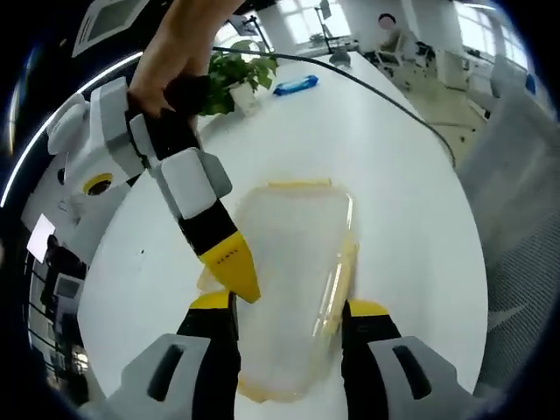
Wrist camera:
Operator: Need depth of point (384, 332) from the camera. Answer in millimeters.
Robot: Point (384, 332) sits about 61 mm away.
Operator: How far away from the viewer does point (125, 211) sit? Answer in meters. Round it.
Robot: Close to 0.56 m.
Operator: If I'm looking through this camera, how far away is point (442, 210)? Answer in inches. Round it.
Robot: Around 6 in.
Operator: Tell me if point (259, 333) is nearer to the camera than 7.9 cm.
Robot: no
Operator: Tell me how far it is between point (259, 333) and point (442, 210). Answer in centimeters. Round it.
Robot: Close to 25 cm.
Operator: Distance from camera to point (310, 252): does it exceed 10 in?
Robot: no
